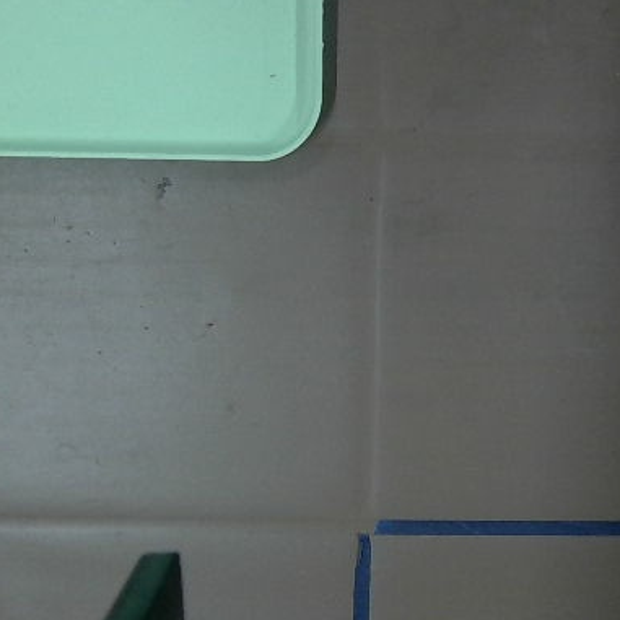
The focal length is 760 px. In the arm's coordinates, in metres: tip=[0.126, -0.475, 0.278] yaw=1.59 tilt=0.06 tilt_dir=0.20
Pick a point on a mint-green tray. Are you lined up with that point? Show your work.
Mint-green tray: at (17, 30)
Spot straight below the gripper: (371, 320)
Offset right in the picture ≈ -0.184 m
Offset up in the picture ≈ 0.162 m
Picture right, in the arm's axes = (cos(yaw), sin(yaw)) = (cos(1.59), sin(1.59)) = (-0.019, 1.000)
Picture up, in the arm's axes = (-sin(yaw), cos(yaw)) = (-1.000, -0.019)
Move = offset right × picture right + offset up × picture up = -0.184 × (-0.019, 1.000) + 0.162 × (-1.000, -0.019) = (-0.159, -0.187) m
New position = tip + move = (0.126, -0.475) + (-0.159, -0.187) = (-0.033, -0.662) m
Length of the move = √((-0.159)² + (-0.187)²) = 0.245 m
Lined up (within 0.02 m)? 0.245 ≥ 0.02, so no
